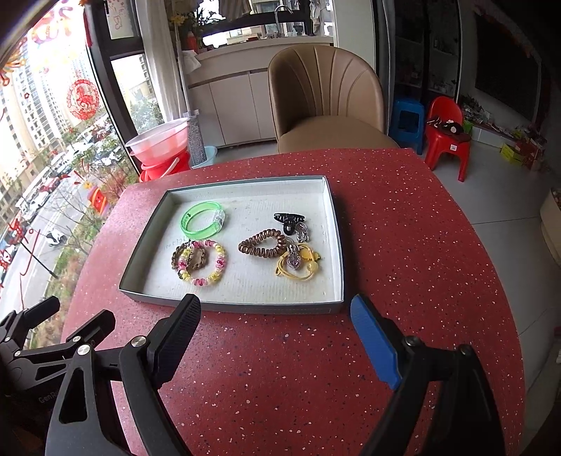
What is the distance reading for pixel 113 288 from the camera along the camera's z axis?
28.3 centimetres

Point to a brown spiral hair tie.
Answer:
(263, 243)

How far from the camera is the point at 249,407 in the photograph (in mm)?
170

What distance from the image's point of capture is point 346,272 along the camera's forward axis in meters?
0.259

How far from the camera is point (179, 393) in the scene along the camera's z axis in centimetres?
18.2

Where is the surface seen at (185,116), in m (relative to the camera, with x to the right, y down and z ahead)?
(-0.638, -0.874, 1.267)

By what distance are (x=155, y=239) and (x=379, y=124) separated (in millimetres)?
944

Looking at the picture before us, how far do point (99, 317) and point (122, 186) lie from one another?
1.255 meters

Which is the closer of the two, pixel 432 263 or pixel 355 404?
pixel 355 404

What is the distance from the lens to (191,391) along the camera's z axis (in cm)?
18.4

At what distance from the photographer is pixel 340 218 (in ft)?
1.041

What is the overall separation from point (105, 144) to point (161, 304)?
118.3cm

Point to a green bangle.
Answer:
(201, 219)

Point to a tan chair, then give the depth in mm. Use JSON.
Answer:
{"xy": [326, 94], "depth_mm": 861}

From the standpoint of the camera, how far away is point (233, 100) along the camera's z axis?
1315 mm

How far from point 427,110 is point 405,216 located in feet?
5.381

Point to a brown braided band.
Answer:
(177, 257)

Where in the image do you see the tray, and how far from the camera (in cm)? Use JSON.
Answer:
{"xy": [245, 308], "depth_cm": 22.1}

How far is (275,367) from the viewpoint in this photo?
19.7cm

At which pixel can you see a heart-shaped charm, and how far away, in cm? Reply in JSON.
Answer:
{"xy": [292, 261], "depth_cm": 26.9}

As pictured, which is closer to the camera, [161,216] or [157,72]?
[161,216]

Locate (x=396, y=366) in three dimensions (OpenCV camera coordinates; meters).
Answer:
(0.046, 0.048, 0.061)

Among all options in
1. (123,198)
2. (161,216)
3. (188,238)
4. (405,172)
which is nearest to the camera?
(188,238)
